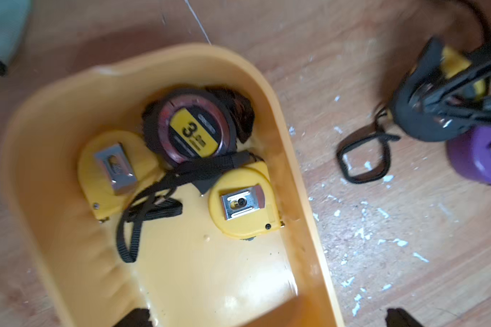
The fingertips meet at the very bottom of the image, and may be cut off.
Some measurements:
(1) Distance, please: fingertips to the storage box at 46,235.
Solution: 145mm
